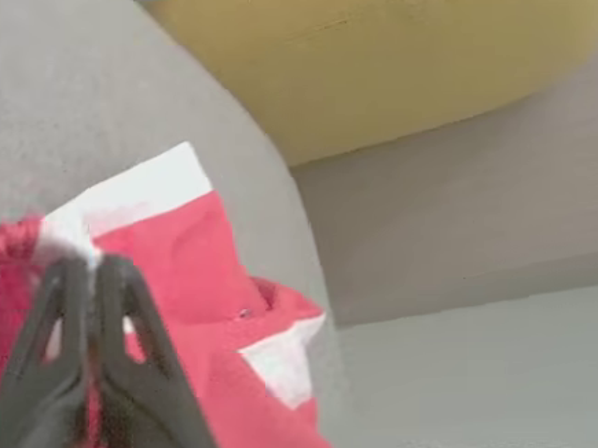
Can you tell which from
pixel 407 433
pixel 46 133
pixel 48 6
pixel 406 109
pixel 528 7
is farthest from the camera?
pixel 407 433

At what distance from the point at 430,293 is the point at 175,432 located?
0.83m

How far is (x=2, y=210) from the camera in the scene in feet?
0.58

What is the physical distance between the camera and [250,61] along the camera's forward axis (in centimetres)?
65.8

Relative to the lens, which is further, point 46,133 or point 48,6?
point 48,6

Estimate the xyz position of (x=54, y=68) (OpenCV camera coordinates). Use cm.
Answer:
(-8.9, -5.9, 23.7)

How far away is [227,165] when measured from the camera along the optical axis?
0.43 m

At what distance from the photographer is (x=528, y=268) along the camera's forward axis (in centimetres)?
84.5

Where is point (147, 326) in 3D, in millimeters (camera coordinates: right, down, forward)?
(-20, 14, 89)

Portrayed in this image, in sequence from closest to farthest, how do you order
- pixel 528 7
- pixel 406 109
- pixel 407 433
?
pixel 528 7 < pixel 406 109 < pixel 407 433

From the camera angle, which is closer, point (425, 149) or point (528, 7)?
point (528, 7)

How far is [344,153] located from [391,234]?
120 mm

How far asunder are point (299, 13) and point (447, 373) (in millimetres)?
598

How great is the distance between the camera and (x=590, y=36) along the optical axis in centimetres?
74.7

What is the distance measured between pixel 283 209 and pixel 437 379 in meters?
0.55

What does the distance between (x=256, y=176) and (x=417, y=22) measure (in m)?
0.24

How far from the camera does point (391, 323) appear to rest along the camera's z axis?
1.06 meters

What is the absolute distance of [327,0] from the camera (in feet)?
2.04

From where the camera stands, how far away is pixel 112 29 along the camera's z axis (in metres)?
0.31

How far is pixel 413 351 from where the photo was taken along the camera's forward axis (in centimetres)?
104.6

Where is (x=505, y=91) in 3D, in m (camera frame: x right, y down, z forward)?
(0.212, -0.143, 0.815)

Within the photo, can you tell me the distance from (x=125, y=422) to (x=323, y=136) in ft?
2.50

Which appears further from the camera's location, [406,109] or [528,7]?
[406,109]
